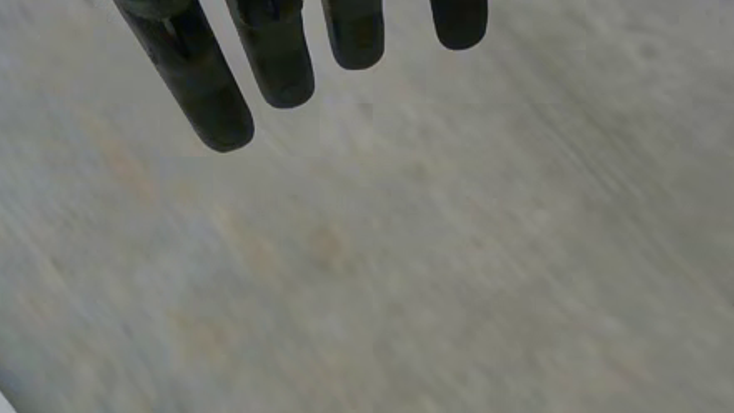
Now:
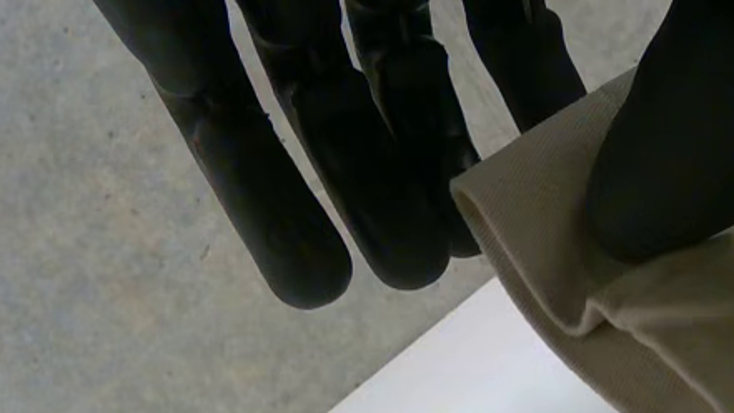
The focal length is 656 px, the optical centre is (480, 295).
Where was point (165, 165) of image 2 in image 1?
[469, 390]
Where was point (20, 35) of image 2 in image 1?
[376, 305]
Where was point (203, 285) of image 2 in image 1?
out of view
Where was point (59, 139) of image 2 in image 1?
[398, 375]
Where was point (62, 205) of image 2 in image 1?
out of view
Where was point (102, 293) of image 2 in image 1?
out of view
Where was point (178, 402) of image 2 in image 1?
out of view
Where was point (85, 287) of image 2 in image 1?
out of view
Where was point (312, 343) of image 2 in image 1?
out of view
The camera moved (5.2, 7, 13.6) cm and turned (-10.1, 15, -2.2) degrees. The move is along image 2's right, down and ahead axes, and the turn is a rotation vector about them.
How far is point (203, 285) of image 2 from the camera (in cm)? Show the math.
In image 1: out of view, so can't triangulate
Depth by eye ≈ 48.0 cm
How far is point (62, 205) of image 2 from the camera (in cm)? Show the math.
In image 1: out of view, so can't triangulate
Depth by eye ≈ 44.9 cm
